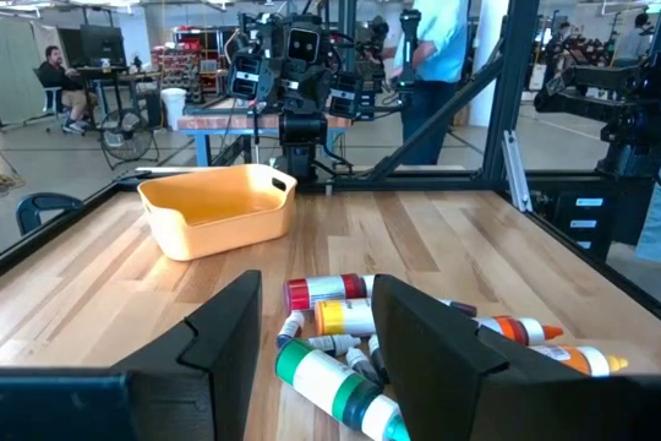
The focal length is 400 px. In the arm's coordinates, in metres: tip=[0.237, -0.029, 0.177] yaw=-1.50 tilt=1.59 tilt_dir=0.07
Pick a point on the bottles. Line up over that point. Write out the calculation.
Bottles: pixel (342, 326)
Where the gripper would land: below the picture
Offset right in the picture ≈ 0.035 m
Offset up in the picture ≈ 0.205 m
Picture right, in the arm's axes = (cos(yaw), sin(yaw)) = (cos(-1.50), sin(-1.50)) = (0.071, -0.997)
Picture up, in the arm's axes = (-sin(yaw), cos(yaw)) = (0.997, 0.071)
Move = offset right × picture right + offset up × picture up = 0.035 × (0.071, -0.997) + 0.205 × (0.997, 0.071) = (0.207, -0.020) m
Goal = tip + move = (0.237, -0.029) + (0.207, -0.020) = (0.444, -0.049) m
Distance to move = √(0.207² + (-0.020)²) = 0.208 m
Lined up before the move (within 0.02 m)? 0.208 ≥ 0.02, so no
